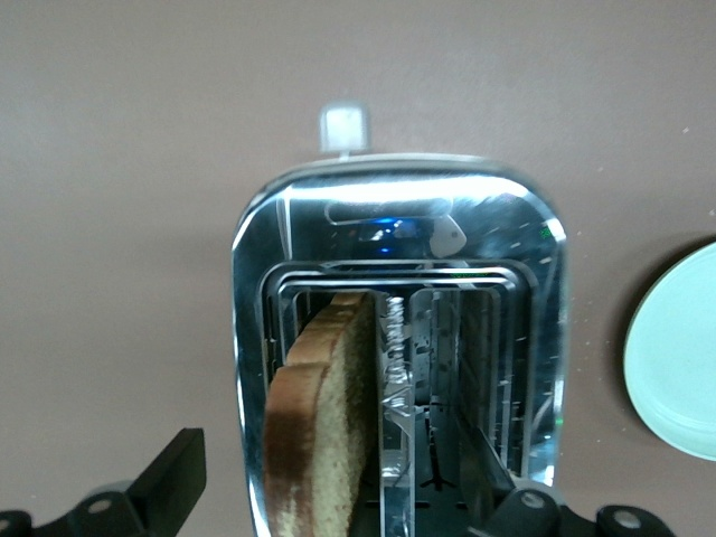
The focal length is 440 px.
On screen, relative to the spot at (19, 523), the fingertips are higher.
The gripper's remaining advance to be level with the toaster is 24 mm.
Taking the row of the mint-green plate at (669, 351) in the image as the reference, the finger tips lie below it.
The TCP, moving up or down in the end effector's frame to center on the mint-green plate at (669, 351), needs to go 22 mm down.
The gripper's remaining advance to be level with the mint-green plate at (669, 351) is 202 mm.
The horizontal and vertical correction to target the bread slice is 5 mm to the left and 4 mm up.
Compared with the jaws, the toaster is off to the right.
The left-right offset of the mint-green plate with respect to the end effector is 273 mm to the right.
